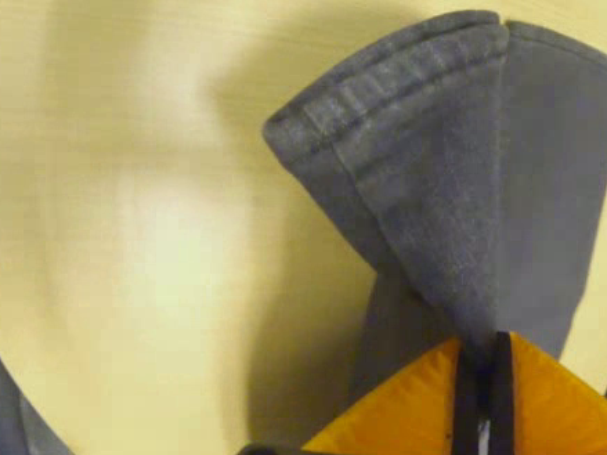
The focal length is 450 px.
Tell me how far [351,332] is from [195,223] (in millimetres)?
169

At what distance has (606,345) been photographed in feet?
2.128

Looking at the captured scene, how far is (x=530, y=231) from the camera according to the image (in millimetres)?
449

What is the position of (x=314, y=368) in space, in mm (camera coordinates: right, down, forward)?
(0, 137, 369)

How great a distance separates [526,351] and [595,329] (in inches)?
25.39

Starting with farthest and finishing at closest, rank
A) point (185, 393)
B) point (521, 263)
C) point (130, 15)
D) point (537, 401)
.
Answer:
1. point (521, 263)
2. point (185, 393)
3. point (130, 15)
4. point (537, 401)

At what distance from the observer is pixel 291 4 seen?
0.848ft

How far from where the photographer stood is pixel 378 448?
3.27 inches

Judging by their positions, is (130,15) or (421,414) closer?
(421,414)

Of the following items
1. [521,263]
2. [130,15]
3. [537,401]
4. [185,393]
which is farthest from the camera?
[521,263]

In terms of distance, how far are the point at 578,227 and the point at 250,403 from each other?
443 millimetres

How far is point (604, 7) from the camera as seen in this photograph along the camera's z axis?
0.359m

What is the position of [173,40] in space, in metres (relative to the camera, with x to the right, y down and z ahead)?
(-0.089, -0.118, 0.244)

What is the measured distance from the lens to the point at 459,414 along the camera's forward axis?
9.1 cm

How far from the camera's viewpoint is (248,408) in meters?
0.359

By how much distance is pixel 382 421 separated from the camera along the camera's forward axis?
94mm

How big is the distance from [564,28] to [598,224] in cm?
30.5

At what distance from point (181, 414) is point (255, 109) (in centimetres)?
27.7

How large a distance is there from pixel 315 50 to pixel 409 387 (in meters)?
0.248

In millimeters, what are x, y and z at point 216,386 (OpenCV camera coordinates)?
(-82, 144, 338)

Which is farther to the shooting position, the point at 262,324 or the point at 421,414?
the point at 262,324

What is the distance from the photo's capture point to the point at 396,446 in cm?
8.3

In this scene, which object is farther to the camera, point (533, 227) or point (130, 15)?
point (533, 227)
